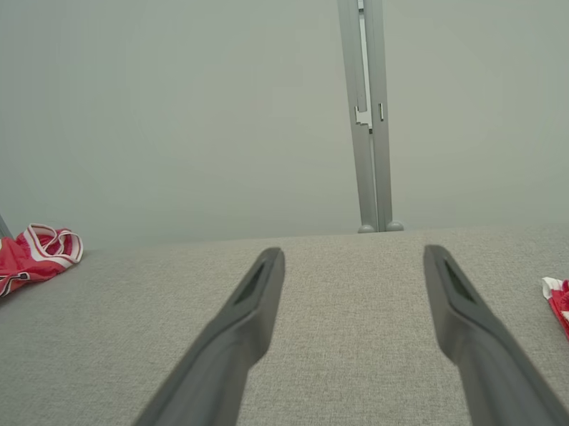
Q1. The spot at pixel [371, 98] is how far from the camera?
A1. Approximately 69.3 centimeters.

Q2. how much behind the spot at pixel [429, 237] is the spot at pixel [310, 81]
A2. 25.5 centimeters farther.

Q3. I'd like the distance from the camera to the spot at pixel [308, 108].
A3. Somewhere near 72.7 centimeters.

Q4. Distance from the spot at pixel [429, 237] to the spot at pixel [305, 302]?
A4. 20.6 centimeters

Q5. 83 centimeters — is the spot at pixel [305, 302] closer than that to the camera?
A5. Yes.

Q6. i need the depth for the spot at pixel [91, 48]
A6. Estimated at 78.9 centimeters.

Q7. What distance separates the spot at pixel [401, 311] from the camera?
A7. About 31.3 centimeters.

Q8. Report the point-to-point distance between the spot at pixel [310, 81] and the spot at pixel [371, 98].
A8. Just about 12.5 centimeters.

